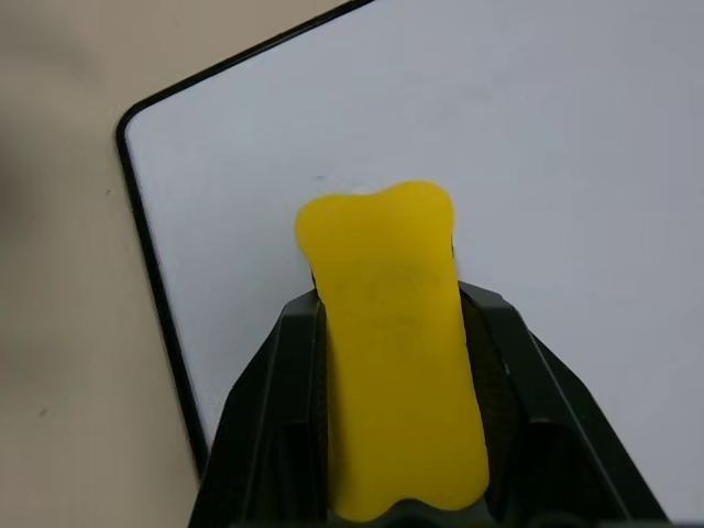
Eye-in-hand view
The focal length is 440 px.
Which lies at a shorter distance from the camera: the eraser at column 391, row 330 or the surface at column 527, row 249?
=> the eraser at column 391, row 330
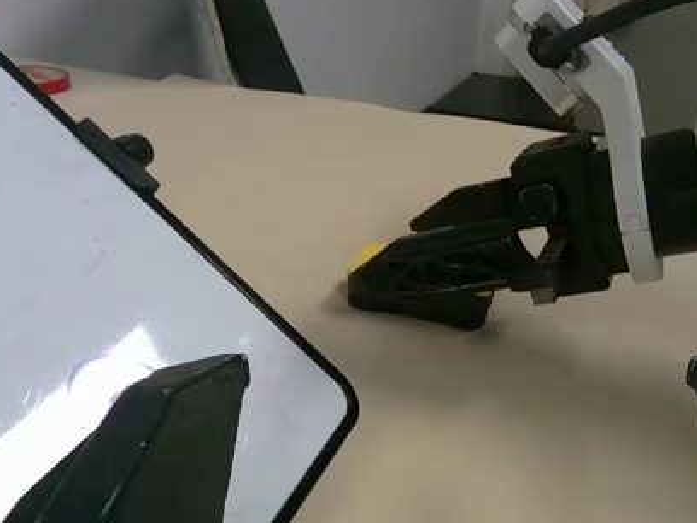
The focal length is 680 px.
Which lies at a shorter distance from the camera: the surface at column 359, row 293 or the surface at column 281, row 375?
=> the surface at column 281, row 375
